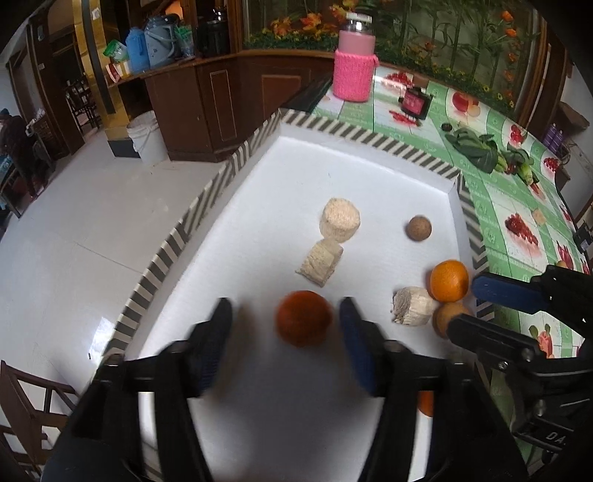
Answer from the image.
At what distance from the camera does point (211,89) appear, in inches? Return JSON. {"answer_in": 41.5}
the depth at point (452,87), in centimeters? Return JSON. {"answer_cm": 75.4}
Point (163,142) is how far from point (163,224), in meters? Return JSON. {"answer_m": 0.740}
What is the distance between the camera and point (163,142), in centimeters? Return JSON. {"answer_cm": 143.0}
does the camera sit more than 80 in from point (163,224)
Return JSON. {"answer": false}
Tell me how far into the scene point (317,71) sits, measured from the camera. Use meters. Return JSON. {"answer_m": 0.952}
